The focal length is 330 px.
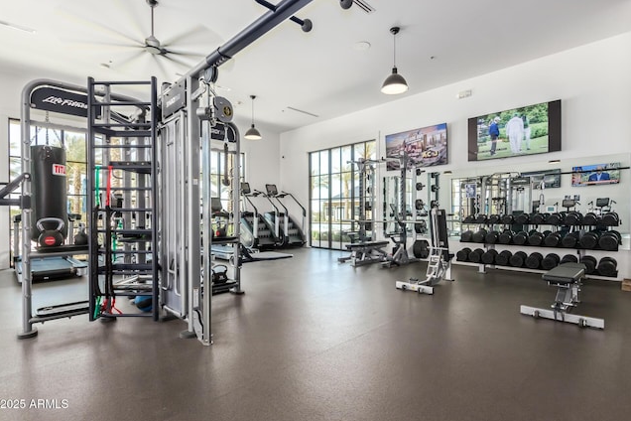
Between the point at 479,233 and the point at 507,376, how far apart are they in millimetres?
4446

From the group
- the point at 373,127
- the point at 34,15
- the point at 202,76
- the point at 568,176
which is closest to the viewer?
the point at 202,76

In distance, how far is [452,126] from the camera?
728 cm

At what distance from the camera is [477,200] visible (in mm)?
6758

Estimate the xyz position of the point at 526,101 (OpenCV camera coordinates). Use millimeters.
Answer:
(3966, -2044, 6229)

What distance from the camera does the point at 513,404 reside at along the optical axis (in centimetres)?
195

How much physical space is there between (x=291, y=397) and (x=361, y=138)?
8008mm

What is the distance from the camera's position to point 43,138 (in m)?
7.52

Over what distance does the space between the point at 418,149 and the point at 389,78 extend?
321 cm

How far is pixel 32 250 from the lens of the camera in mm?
3113

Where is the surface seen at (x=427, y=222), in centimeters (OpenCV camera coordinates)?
(255, 28, 757)

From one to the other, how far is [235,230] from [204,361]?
2371mm

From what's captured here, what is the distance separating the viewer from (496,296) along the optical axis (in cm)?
442

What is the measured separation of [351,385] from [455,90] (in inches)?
272

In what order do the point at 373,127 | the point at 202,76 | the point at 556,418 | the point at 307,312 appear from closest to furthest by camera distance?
the point at 556,418 → the point at 202,76 → the point at 307,312 → the point at 373,127

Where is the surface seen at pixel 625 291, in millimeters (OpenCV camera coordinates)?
(4361, 1137, 4654)

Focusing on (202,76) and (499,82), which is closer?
(202,76)

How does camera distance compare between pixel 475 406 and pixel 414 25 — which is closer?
pixel 475 406

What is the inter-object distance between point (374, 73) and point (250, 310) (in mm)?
5224

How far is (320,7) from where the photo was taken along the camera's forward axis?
4.48 metres

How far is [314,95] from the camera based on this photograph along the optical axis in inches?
317

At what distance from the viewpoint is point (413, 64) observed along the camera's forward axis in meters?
6.25
